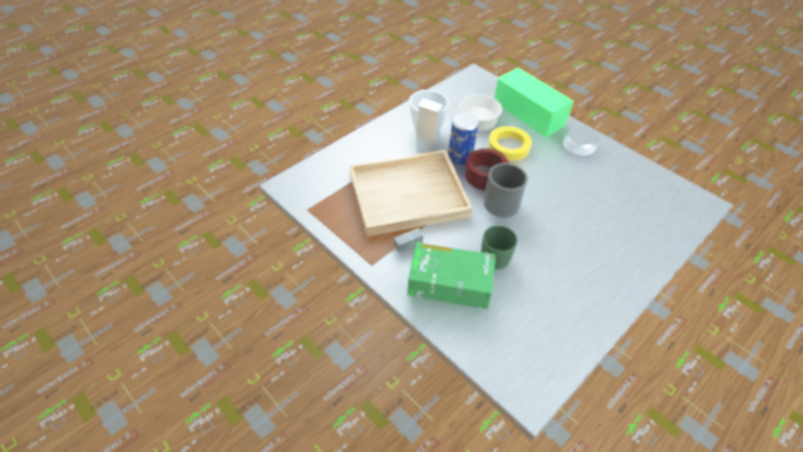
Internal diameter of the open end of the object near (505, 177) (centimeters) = 7.9 centimetres
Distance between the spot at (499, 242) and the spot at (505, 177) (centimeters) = 17.7 centimetres
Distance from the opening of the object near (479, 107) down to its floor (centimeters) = 3.7 centimetres
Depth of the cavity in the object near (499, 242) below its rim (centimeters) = 6.5 centimetres
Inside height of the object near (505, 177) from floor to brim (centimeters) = 8.3 centimetres
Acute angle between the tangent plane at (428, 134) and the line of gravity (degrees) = 1°
